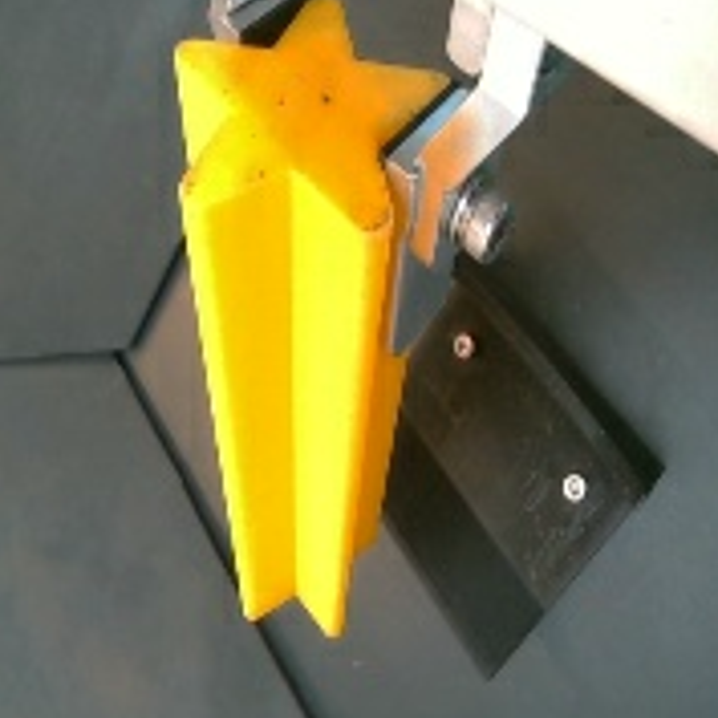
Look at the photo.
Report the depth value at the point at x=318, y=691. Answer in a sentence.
Along the camera's viewing axis, the point at x=318, y=691 is 393 millimetres out.

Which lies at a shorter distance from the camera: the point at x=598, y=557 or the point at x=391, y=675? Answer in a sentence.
Checking the point at x=598, y=557 against the point at x=391, y=675, the one with less depth is the point at x=598, y=557.

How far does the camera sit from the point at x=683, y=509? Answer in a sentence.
In this image, the depth of the point at x=683, y=509 is roughly 299 millimetres.

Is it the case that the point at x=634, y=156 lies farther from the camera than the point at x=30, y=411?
No

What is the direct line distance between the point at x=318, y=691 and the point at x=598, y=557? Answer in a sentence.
From the point at x=318, y=691 to the point at x=598, y=557 it is 181 millimetres.

